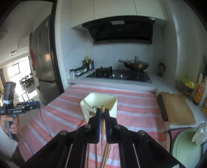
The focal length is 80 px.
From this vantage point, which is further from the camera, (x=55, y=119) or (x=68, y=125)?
(x=55, y=119)

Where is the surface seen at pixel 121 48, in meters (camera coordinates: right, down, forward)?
(0.289, -0.631, 1.083)

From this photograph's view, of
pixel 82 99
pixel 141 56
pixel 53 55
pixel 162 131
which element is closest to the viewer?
pixel 162 131

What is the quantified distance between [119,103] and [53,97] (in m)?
1.207

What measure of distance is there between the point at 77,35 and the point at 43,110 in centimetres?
113.9

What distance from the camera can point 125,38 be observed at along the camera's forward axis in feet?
2.975

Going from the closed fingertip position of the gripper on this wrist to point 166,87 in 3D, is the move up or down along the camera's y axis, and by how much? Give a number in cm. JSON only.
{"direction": "up", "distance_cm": 5.0}

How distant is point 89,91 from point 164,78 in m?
0.931

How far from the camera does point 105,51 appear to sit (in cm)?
119.5

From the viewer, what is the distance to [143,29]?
68.6 centimetres

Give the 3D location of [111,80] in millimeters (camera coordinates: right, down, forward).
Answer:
(96, -88, 800)

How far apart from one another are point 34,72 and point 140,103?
292.8cm

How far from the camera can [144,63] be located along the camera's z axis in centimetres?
76.8

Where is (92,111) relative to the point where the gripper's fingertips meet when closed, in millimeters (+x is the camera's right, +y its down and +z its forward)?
(-42, 62, 210)

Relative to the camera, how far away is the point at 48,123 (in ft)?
1.279

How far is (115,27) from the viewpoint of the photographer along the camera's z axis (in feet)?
2.634

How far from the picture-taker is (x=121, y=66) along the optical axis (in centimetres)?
120.3

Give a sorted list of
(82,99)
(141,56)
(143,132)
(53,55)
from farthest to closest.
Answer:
(141,56) > (53,55) > (82,99) > (143,132)

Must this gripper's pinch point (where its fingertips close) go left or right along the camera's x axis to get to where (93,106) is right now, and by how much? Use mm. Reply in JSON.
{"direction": "left", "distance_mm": 48}

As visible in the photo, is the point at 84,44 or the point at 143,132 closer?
the point at 143,132

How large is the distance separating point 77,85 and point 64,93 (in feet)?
0.564

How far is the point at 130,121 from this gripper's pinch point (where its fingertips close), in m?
0.336

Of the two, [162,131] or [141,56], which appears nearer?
[162,131]

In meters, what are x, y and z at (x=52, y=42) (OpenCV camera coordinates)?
(-0.612, -0.575, 0.720)

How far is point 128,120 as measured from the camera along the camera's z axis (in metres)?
0.398

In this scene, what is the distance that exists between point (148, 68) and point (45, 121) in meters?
1.383

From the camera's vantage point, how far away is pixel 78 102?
59.2 cm
